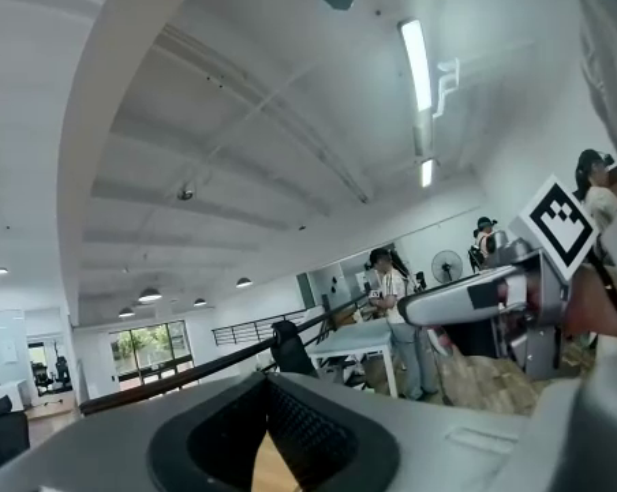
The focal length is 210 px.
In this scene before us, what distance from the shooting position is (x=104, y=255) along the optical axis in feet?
12.852

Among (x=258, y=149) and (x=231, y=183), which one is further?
(x=231, y=183)

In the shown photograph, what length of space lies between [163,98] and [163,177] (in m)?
1.619

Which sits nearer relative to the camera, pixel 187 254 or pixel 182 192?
pixel 182 192

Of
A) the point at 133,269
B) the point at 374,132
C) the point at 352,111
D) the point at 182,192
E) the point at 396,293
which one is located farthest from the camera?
the point at 133,269

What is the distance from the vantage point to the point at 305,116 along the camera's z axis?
9.254 feet

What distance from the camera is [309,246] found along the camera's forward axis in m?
7.279

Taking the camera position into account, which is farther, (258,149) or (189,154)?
(258,149)

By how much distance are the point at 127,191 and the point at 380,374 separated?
17.587ft

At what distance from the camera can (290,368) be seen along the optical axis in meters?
1.457

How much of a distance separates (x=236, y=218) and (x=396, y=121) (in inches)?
162.26

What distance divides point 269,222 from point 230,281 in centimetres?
360.1

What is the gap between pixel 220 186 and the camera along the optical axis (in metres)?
4.007

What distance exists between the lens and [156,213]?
3755mm

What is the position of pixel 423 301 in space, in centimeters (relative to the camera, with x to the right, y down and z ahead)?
(9.6, 4.3, 15.9)

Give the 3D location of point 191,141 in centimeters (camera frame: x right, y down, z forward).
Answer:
(-163.6, -161.3, 262.0)

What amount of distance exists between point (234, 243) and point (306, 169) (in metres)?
3.792

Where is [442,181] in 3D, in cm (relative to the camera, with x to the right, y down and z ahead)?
(398.1, -195.5, 574.6)

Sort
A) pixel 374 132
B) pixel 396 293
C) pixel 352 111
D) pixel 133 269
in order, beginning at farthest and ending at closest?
1. pixel 133 269
2. pixel 374 132
3. pixel 352 111
4. pixel 396 293

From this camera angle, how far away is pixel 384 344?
1.732m

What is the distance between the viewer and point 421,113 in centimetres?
235.4

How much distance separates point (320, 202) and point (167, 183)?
160.31 inches

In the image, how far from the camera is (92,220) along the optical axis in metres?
2.851
